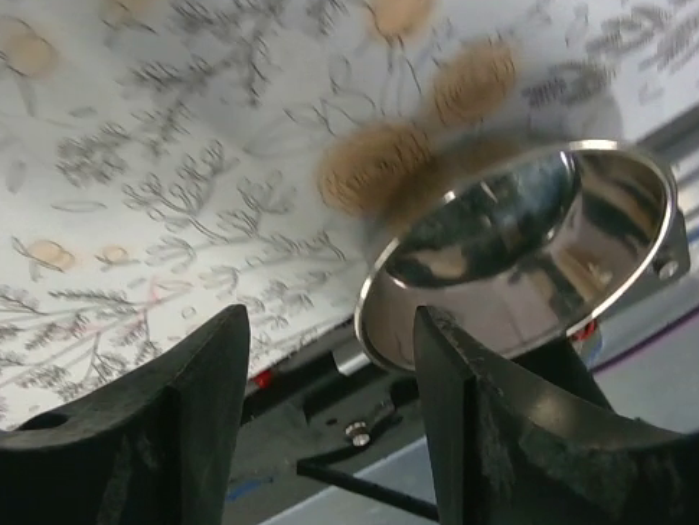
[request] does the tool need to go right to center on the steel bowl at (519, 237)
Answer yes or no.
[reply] yes
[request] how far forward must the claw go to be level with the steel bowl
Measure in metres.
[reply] 0.073 m
